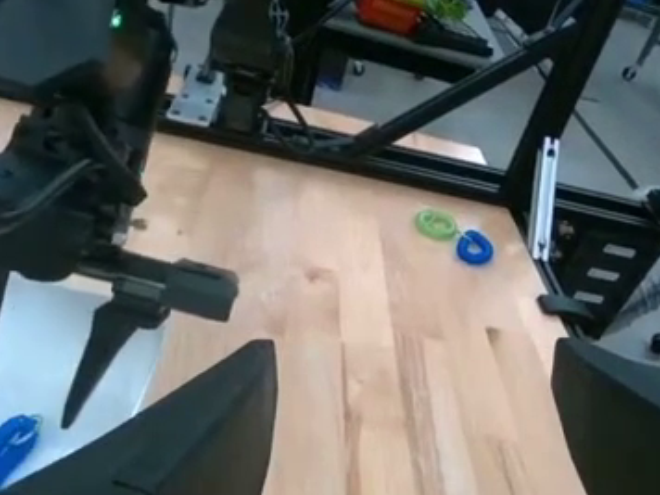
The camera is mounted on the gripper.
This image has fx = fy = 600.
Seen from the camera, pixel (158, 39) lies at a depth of twenty-eight centimetres.
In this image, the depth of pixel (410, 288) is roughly fifty-seven centimetres.
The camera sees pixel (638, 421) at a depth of eight centimetres.
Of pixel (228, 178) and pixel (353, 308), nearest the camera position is pixel (353, 308).
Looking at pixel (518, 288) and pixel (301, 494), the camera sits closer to pixel (301, 494).
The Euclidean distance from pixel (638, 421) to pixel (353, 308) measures forty-five centimetres.
